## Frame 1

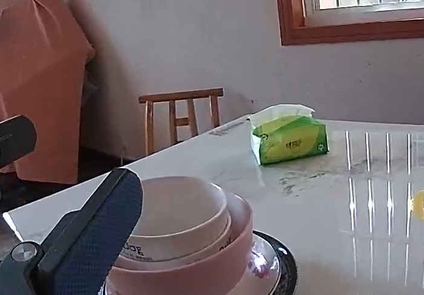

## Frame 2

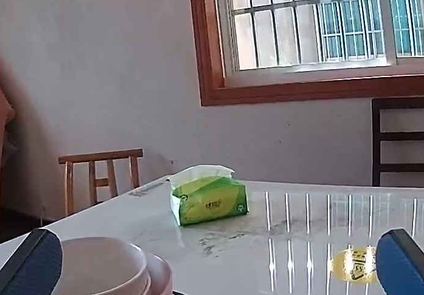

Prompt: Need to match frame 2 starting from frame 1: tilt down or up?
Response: Up

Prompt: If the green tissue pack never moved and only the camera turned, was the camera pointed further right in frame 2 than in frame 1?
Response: Yes

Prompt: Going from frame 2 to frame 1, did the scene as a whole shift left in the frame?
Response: No

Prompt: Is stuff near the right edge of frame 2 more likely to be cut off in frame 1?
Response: Yes

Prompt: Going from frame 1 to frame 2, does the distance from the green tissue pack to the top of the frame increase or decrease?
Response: Increase

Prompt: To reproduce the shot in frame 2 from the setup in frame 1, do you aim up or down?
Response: Up

